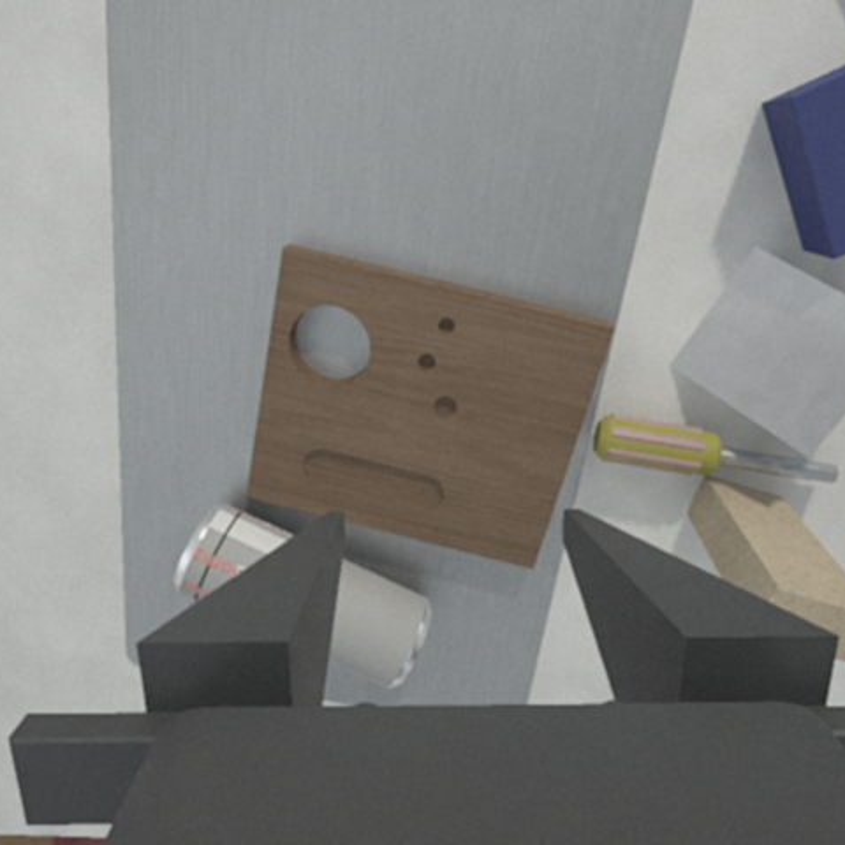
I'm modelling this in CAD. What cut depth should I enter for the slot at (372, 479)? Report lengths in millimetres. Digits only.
3

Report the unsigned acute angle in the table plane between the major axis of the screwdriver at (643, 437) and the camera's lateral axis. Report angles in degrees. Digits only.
8

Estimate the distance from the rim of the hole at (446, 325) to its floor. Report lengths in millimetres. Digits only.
4

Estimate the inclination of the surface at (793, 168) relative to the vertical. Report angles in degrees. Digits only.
0

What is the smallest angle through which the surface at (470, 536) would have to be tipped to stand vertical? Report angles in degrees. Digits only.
90

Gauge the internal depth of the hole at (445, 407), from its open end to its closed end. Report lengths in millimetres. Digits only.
4

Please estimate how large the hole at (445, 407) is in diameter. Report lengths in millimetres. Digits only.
12

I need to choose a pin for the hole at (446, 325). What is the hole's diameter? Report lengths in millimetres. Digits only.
8

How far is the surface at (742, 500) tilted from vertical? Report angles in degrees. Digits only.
0

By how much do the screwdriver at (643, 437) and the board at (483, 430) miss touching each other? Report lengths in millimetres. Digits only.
9

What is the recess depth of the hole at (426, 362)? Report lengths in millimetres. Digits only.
4

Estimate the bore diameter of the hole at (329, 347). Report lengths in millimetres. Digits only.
42

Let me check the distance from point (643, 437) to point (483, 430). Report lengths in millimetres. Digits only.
78

